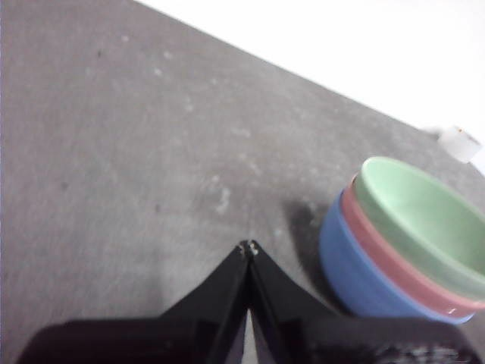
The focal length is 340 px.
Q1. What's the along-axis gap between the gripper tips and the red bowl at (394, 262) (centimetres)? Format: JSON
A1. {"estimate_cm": 10.3}

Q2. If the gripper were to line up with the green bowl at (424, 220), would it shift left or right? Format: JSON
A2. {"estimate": "right"}

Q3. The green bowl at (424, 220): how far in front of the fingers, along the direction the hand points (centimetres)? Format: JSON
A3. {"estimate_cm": 21.7}

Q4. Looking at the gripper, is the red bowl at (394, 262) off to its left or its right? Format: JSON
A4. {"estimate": "right"}

